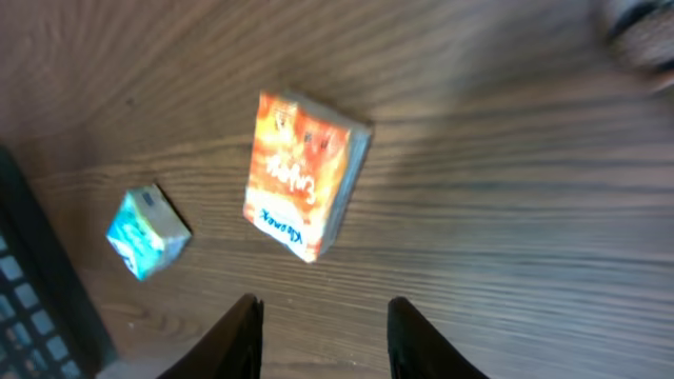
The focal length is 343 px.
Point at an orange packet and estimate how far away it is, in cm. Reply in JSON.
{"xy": [304, 174], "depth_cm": 16.0}
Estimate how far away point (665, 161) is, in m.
0.117
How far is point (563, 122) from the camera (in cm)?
12.8
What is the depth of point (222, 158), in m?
0.227
